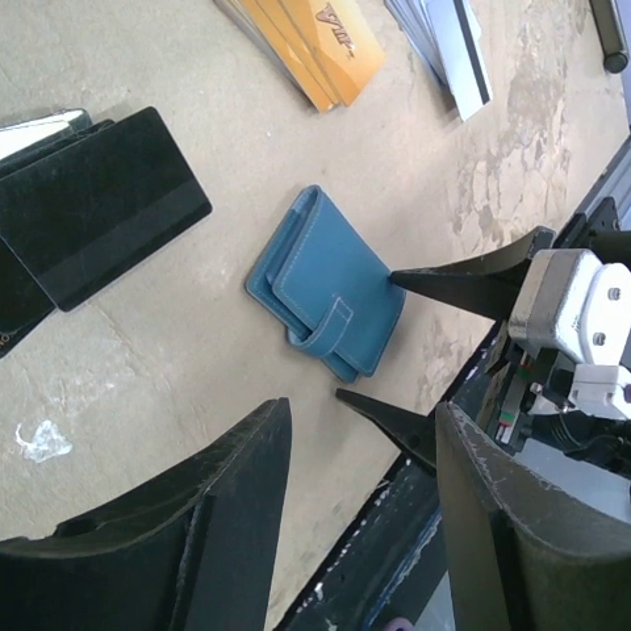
Would the test x < width / 2 evaluate to true for the thin credit card near (97, 204)? yes
Stitching this image onto the right end of a panorama, would the thin credit card near (97, 204) sit nearer the stitch line than the far edge? yes
